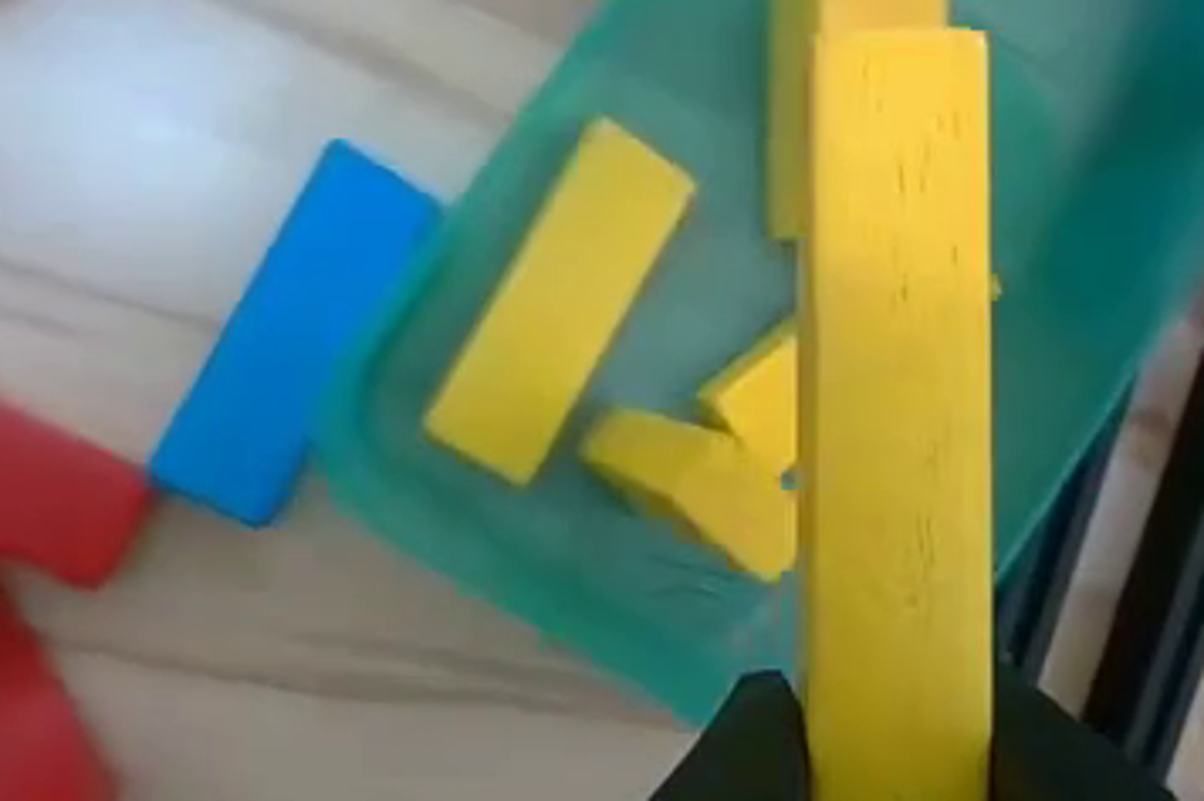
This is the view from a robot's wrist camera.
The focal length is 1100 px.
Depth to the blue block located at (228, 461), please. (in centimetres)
21.2 cm from the camera.
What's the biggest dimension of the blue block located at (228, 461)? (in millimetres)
I'd put the blue block located at (228, 461) at 73 mm.
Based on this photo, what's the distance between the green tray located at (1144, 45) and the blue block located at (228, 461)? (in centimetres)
Approximately 22.6 cm.
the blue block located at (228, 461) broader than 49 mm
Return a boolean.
False
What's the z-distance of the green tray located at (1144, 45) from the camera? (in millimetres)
The green tray located at (1144, 45) sits about 259 mm away.
